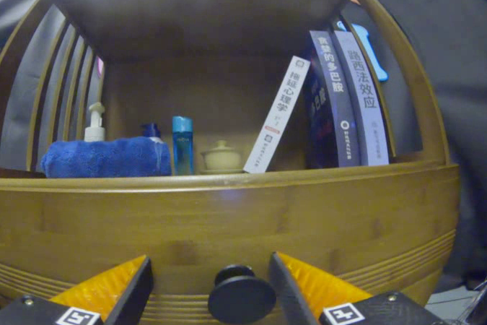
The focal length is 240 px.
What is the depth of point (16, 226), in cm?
14.1
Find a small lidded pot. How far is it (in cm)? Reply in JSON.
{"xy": [222, 157], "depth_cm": 42.7}
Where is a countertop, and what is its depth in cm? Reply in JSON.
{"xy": [358, 172], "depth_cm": 16.1}
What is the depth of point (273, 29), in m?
0.442
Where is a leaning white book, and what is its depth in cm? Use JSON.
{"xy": [278, 114], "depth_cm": 36.5}
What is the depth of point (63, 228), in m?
0.145
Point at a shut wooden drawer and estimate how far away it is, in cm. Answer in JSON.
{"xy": [207, 224], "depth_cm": 14.9}
